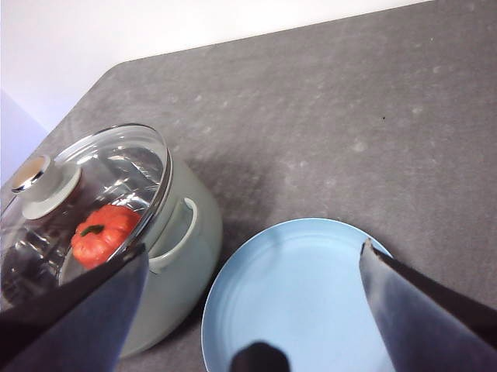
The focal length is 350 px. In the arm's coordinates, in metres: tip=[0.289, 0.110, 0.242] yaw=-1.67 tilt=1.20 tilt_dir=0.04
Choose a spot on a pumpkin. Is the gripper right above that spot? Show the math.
Pumpkin: pixel (103, 235)
Where the gripper would land: below the picture
Offset right in the picture: about -0.213 m
Offset up in the picture: about 0.153 m
Picture right, in the arm's axes = (cos(yaw), sin(yaw)) = (cos(-1.67), sin(-1.67)) = (-0.099, -0.995)
Picture up, in the arm's axes = (-sin(yaw), cos(yaw)) = (0.995, -0.099)
Move = offset right * picture right + offset up * picture up = -0.213 * (-0.099, -0.995) + 0.153 * (0.995, -0.099) = (0.173, 0.197) m
New position = tip + move = (0.289, 0.110) + (0.173, 0.197) = (0.462, 0.307) m
Length of the move = sqrt(0.173^2 + 0.197^2) = 0.262 m
Lined up (within 0.02 m)? 0.262 >= 0.02, so no
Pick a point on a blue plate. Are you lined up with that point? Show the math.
Blue plate: pixel (303, 294)
Where the gripper would land: below the picture
Offset right in the picture: about -0.024 m
Offset up in the picture: about 0.101 m
Picture right, in the arm's axes = (cos(yaw), sin(yaw)) = (cos(-1.67), sin(-1.67)) = (-0.099, -0.995)
Picture up, in the arm's axes = (-sin(yaw), cos(yaw)) = (0.995, -0.099)
Move = offset right * picture right + offset up * picture up = -0.024 * (-0.099, -0.995) + 0.101 * (0.995, -0.099) = (0.103, 0.014) m
New position = tip + move = (0.289, 0.110) + (0.103, 0.014) = (0.392, 0.124) m
Length of the move = sqrt(0.103^2 + 0.014^2) = 0.104 m
Lined up (within 0.02 m)? 0.104 >= 0.02, so no
